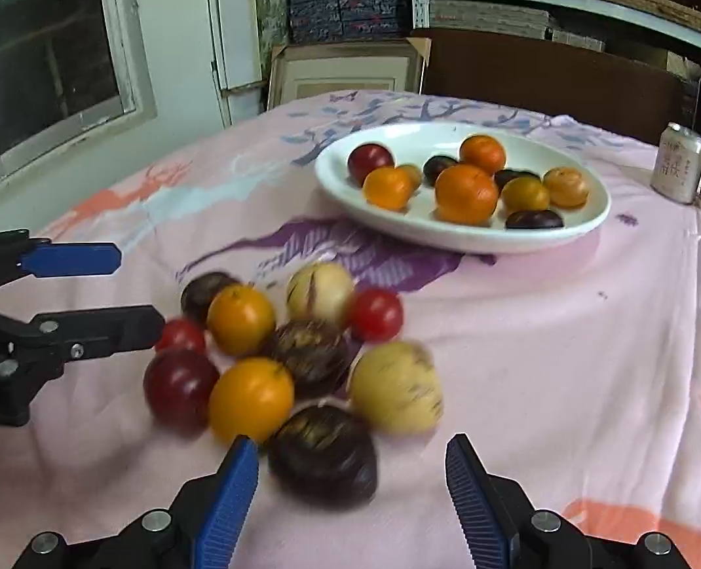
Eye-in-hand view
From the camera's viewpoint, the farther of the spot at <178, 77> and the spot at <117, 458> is the spot at <178, 77>.
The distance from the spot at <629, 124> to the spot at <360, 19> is one hundred two centimetres.
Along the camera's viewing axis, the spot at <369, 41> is one hundred twenty-four centimetres out.
